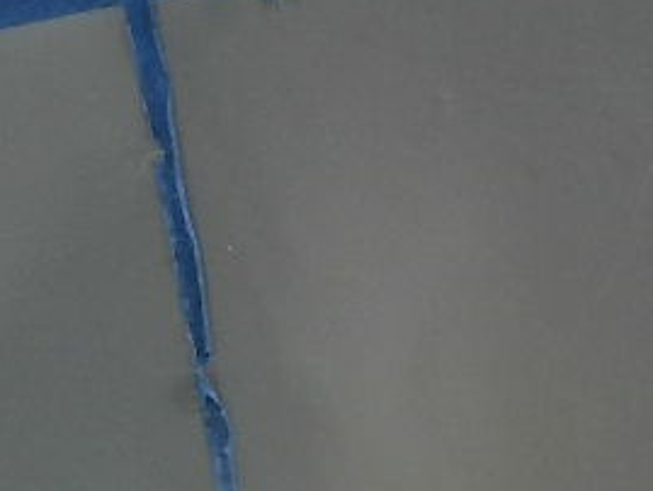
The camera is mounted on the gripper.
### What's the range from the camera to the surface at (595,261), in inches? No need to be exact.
approx. 11 in

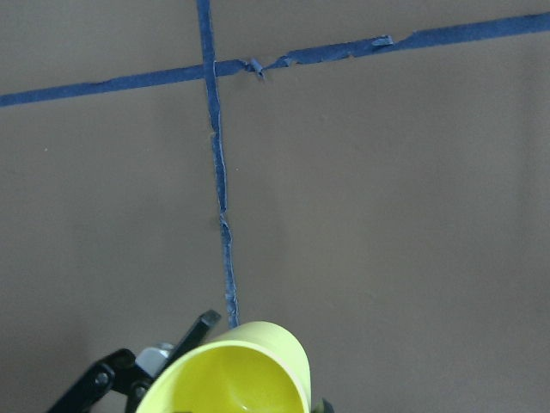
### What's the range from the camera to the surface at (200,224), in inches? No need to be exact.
approx. 12 in

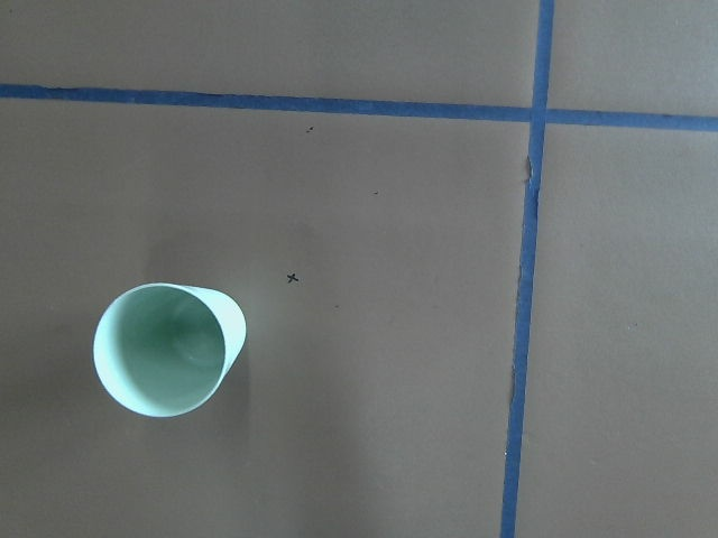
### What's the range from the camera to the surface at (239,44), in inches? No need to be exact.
approx. 14 in

